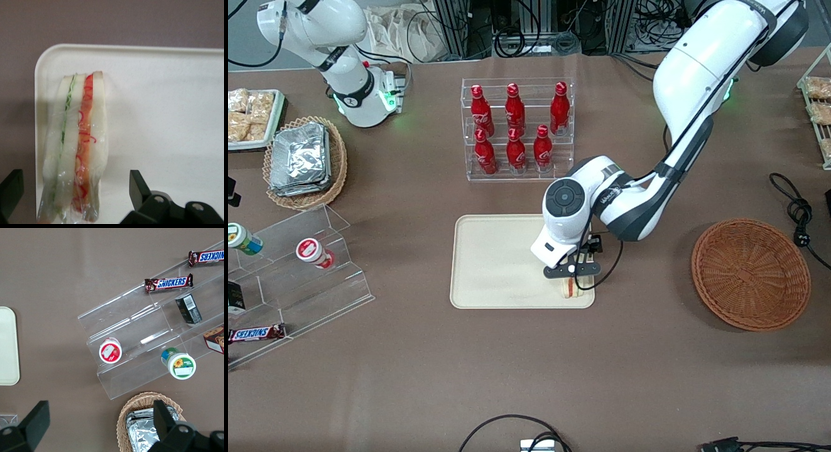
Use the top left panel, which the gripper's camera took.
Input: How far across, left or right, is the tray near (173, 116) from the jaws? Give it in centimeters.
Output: right by 10.9 centimeters
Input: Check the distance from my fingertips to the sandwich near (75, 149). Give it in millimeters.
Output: 21 millimeters
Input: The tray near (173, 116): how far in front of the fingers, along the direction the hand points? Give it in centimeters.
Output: 5.5 centimeters
